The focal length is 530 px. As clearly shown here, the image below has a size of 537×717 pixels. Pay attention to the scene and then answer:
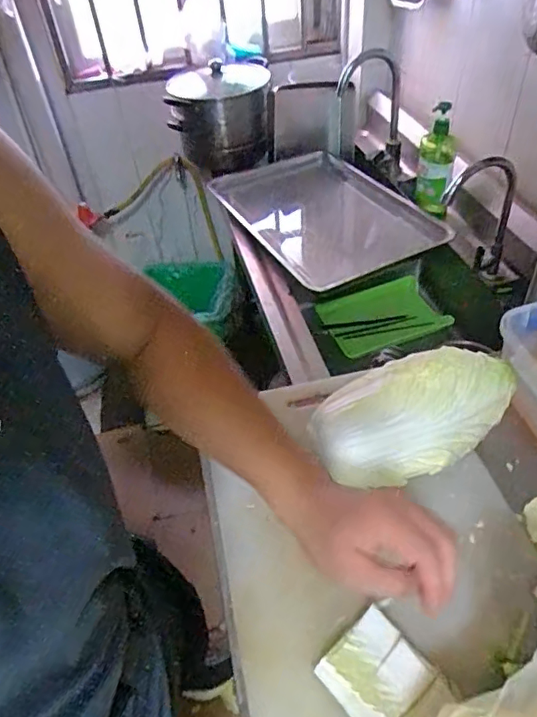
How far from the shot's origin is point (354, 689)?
0.49 meters

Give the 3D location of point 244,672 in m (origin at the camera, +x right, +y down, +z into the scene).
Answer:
(-0.024, 0.317, 0.534)

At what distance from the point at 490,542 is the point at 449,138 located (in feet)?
3.38

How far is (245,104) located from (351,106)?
371 mm

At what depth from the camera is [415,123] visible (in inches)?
61.03

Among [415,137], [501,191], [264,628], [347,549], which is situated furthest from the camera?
[415,137]

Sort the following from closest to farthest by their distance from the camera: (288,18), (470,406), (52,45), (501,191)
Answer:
(470,406), (501,191), (52,45), (288,18)

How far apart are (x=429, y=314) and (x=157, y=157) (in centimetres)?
121.4

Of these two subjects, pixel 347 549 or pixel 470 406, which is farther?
pixel 470 406

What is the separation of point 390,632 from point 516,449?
314 millimetres

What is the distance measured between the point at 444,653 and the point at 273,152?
150.1 cm

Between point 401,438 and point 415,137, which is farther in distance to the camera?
point 415,137

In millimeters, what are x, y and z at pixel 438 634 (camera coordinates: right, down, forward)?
(172, 280, 538)

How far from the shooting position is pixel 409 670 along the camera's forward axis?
50.5 cm

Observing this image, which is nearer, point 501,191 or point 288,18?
point 501,191

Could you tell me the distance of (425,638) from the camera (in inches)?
21.03

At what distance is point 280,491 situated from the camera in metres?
0.43

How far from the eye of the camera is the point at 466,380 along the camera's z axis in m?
0.64

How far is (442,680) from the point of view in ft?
1.65

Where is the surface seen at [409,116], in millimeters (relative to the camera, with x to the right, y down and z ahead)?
(417, -713, 1565)

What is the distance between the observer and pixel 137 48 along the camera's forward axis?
178.1 centimetres

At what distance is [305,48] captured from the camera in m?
1.99

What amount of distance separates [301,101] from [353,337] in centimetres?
87.0
